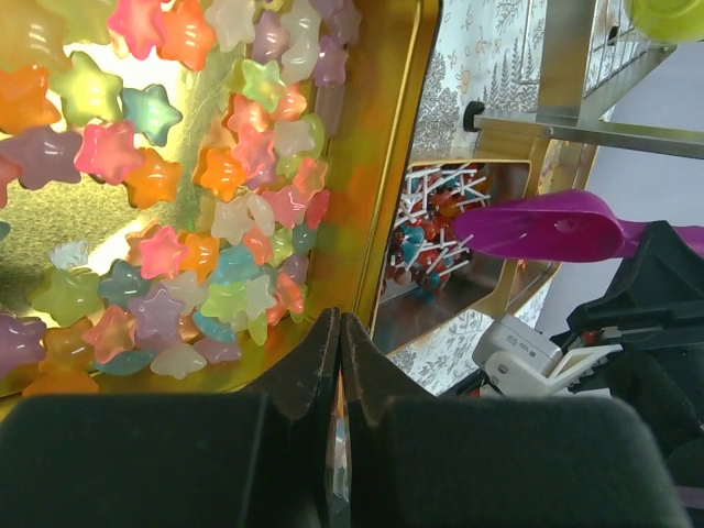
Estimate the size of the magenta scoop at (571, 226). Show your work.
Actual span ≈ 13.6 cm
Edges: (454, 226), (645, 226)
Span in the image = 645 - 454 = 191 px
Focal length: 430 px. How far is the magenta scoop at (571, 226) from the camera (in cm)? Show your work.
Distance = focal length * actual span / span in the image = 430 * 13.6 / 191 = 30.6 cm
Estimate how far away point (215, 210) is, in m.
0.181
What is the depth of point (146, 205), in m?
0.159
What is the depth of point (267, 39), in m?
0.170
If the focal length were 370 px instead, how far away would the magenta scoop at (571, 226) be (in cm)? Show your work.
Distance = focal length * actual span / span in the image = 370 * 13.6 / 191 = 26.3 cm
